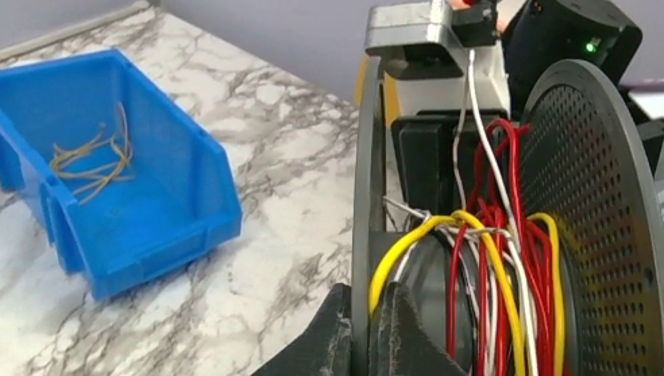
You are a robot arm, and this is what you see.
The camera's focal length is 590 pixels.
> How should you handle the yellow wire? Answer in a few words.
Pull gently, avoid snagging other wires
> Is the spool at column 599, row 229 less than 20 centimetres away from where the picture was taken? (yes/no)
Yes
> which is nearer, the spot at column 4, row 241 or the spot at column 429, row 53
The spot at column 429, row 53
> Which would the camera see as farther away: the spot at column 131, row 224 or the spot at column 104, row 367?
The spot at column 131, row 224
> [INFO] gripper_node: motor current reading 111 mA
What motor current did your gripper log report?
111 mA
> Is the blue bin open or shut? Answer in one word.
Open
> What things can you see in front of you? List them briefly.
Blue bin, tan strands, spool, colored wires, marbled tabletop
